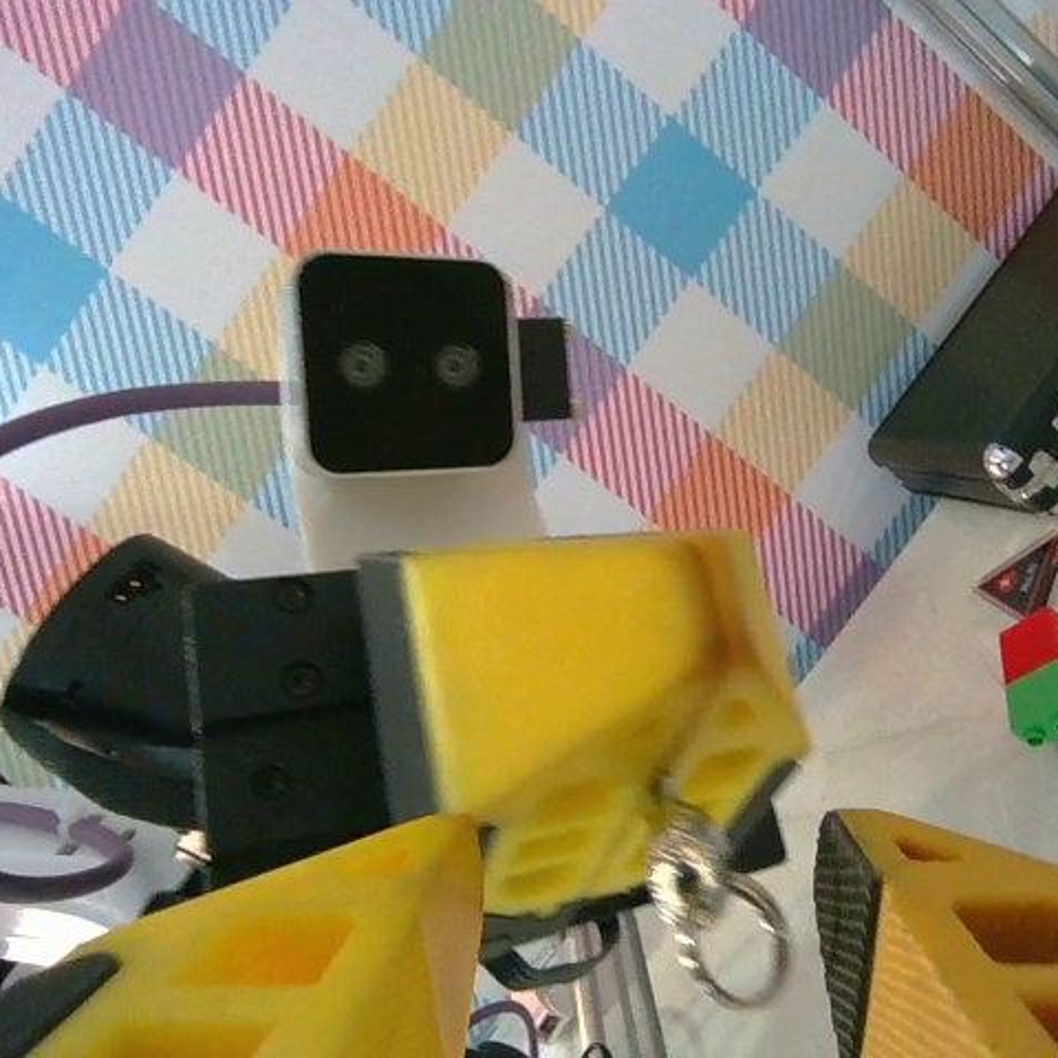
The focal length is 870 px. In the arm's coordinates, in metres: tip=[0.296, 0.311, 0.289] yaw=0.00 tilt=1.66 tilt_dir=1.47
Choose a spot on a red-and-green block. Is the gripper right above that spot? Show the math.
Red-and-green block: pixel (1050, 662)
Spot straight below the gripper: (649, 858)
Gap right in the image ≈ 0.025 m
Gap up in the image ≈ 0.300 m
Image right, in the arm's axes = (cos(yaw), sin(yaw)) = (cos(0.00), sin(0.00)) = (1.000, 0.000)
Image up, in the arm's axes = (-sin(yaw), cos(yaw)) = (0.000, 1.000)
Move = gap right · image right + gap up · image up = 0.025 · (1.000, 0.000) + 0.300 · (0.000, 1.000) = (0.025, 0.300) m
New position = tip + move = (0.296, 0.311) + (0.025, 0.300) = (0.321, 0.611) m
Distance to move = √(0.025² + 0.300²) = 0.301 m
Lined up (within 0.02 m)? 0.301 ≥ 0.02, so no
